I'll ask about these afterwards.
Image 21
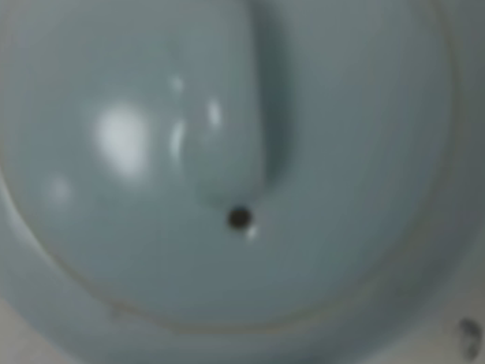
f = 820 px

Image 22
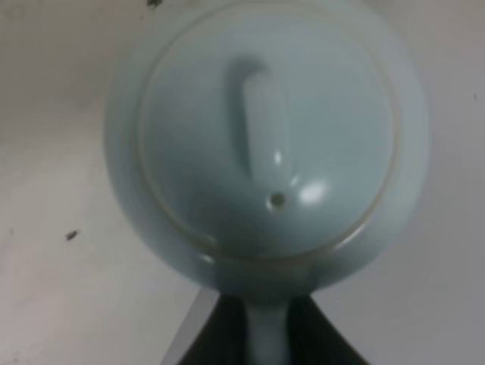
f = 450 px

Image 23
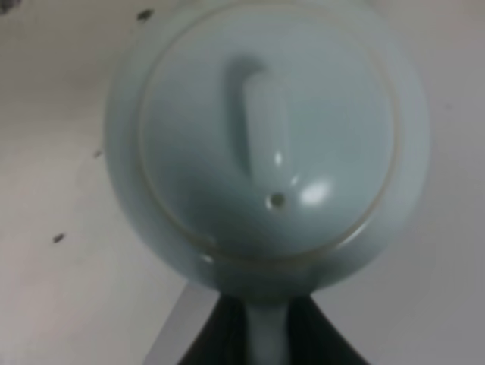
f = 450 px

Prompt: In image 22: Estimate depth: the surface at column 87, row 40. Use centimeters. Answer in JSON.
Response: {"answer_cm": 21.3}

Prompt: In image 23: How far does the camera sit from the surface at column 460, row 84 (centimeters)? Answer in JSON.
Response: {"answer_cm": 40.1}

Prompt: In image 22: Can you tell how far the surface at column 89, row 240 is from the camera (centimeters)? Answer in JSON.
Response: {"answer_cm": 31.8}

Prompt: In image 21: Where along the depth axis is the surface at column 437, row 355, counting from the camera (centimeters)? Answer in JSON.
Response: {"answer_cm": 26.6}

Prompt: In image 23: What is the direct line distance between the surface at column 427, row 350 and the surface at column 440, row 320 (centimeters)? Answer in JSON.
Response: {"answer_cm": 3.5}

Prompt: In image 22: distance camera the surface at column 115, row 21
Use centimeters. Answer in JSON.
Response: {"answer_cm": 21.7}

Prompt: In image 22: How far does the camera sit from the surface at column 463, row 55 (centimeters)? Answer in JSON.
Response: {"answer_cm": 37.7}

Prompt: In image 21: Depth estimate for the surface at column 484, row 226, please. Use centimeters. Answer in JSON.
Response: {"answer_cm": 26.6}

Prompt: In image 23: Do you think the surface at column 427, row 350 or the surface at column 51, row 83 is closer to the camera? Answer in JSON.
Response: {"answer": "surface at column 51, row 83"}

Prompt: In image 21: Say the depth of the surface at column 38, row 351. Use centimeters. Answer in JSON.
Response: {"answer_cm": 24.0}

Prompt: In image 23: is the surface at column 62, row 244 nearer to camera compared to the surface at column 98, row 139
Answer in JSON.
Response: {"answer": false}

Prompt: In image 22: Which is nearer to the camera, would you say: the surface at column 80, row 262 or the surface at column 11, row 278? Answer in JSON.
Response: {"answer": "surface at column 11, row 278"}

